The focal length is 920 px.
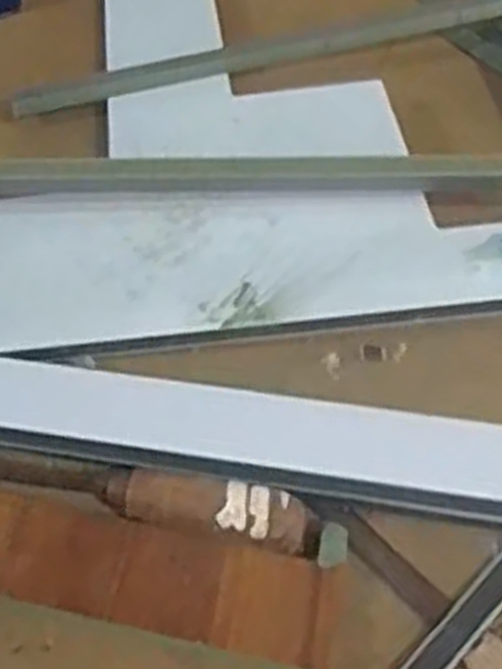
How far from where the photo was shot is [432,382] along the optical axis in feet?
2.185

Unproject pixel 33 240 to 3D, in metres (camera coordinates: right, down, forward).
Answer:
(-0.164, -0.070, 0.686)

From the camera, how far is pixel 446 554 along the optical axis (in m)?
0.601

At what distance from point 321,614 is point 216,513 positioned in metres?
0.077

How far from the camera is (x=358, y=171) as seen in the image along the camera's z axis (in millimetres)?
692

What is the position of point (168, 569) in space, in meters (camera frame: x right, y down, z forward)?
(-0.049, 0.132, 0.568)

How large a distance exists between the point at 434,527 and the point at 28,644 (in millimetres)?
250

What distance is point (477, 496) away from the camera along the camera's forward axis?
0.598 metres

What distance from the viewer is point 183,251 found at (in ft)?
2.230

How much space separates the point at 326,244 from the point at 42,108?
28.6 centimetres

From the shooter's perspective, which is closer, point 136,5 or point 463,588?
point 463,588

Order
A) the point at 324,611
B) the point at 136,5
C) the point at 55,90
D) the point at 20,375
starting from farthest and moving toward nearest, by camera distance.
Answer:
the point at 136,5
the point at 55,90
the point at 20,375
the point at 324,611

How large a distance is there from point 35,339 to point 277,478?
0.194m

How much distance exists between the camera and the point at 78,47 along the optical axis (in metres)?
0.815

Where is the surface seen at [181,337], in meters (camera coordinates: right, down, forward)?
(-0.049, 0.001, 0.650)

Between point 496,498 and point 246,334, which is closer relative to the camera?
point 496,498

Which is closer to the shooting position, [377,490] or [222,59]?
[377,490]

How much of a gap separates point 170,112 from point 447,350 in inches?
11.85

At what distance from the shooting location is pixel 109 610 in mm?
559

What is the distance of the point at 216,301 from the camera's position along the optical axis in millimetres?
653

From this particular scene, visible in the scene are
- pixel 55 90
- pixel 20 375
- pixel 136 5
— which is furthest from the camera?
pixel 136 5

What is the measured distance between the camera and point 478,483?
609 mm

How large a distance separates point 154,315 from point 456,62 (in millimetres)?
413
